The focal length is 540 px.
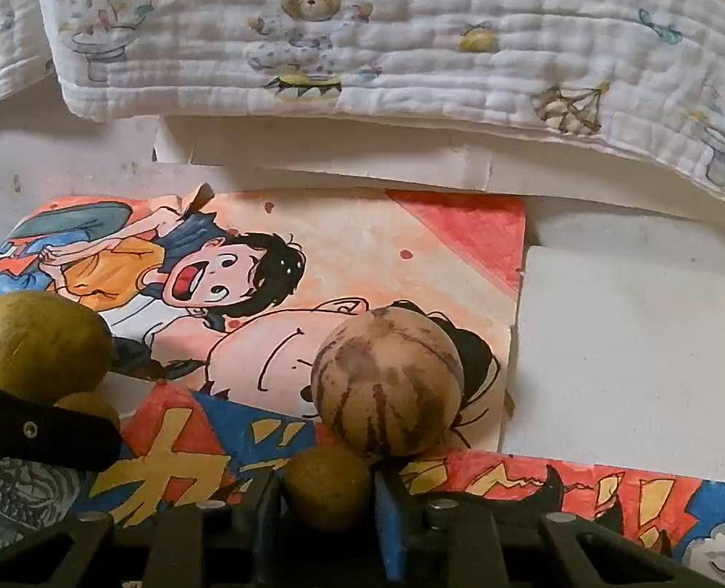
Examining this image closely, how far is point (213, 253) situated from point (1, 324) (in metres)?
0.138

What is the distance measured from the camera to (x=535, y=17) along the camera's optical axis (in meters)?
0.205

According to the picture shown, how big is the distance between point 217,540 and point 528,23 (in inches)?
8.82

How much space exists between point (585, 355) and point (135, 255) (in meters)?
0.257

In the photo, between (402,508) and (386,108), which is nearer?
(402,508)

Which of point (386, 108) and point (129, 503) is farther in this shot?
point (386, 108)

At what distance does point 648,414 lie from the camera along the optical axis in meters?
0.185

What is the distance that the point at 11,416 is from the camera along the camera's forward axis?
11.0 cm

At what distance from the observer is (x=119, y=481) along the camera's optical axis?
173mm

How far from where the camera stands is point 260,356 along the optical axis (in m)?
0.230

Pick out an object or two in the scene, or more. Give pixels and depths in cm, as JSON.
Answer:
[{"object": "small green fruit", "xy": [325, 489], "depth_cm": 13.6}, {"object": "striped fruit", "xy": [388, 388], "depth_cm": 16.0}]

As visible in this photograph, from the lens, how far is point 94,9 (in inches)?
8.48

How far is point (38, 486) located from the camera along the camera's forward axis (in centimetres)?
17.2

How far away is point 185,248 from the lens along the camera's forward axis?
0.313 metres

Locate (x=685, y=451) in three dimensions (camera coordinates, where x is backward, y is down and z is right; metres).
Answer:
(-0.167, 0.054, 0.119)

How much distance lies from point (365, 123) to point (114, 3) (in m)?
0.140

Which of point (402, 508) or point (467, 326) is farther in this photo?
point (467, 326)

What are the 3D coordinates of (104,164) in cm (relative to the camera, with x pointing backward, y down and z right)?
(-36.1, -9.9, -18.7)
